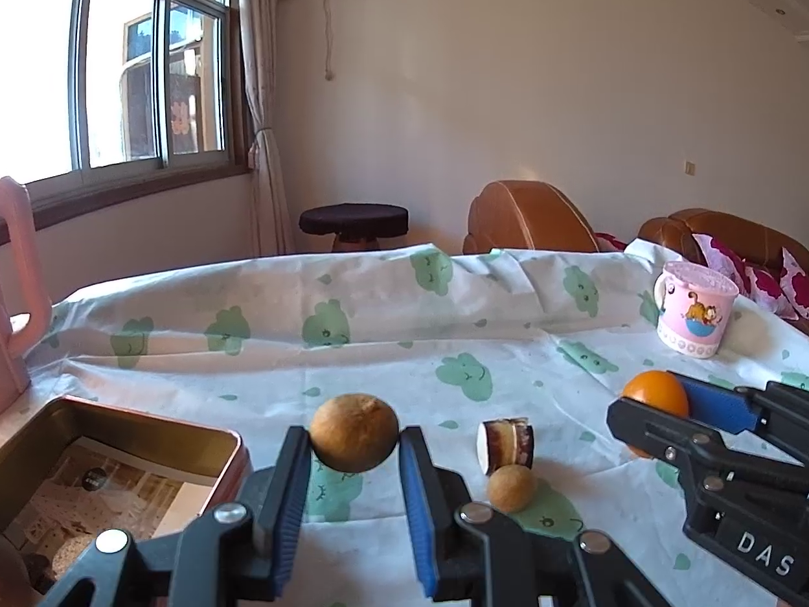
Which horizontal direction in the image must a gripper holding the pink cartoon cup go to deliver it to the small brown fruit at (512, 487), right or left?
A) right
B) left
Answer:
B)
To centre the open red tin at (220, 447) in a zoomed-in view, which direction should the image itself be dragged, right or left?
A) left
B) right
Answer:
B)
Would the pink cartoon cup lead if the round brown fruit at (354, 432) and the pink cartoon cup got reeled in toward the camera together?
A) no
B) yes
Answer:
A)
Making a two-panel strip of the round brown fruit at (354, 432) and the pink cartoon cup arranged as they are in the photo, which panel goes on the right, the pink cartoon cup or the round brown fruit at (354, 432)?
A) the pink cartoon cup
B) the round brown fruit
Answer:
A)
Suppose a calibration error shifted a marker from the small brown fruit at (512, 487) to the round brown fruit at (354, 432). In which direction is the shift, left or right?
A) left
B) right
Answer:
A)
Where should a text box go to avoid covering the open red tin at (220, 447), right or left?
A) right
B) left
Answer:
A)
